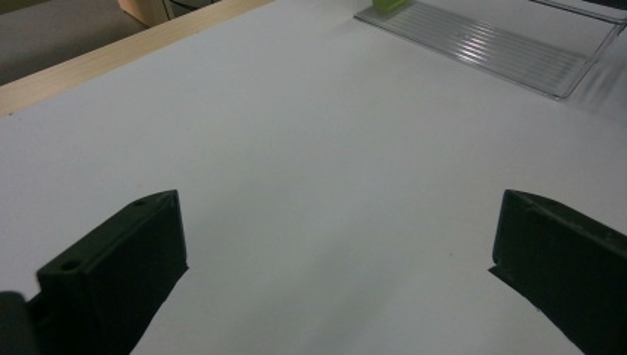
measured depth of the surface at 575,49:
361 millimetres
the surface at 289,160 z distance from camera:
256 millimetres
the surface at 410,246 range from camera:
211 millimetres
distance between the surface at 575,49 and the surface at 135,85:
479 millimetres
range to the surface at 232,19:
403 millimetres
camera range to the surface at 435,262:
204 millimetres
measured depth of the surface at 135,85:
316 millimetres
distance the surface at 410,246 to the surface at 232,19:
352 millimetres
